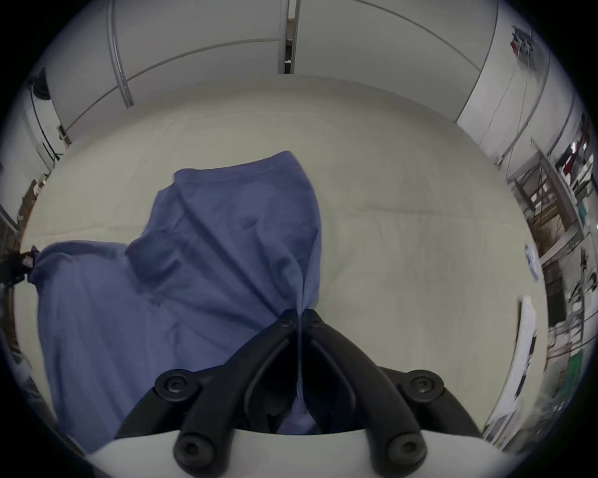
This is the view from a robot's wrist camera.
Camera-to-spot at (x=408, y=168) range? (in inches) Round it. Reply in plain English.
That's 14 in.
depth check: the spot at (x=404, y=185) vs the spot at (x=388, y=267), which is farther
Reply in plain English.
The spot at (x=404, y=185) is the more distant one.
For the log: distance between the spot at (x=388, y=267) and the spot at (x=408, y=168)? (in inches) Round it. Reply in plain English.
roughly 10 in
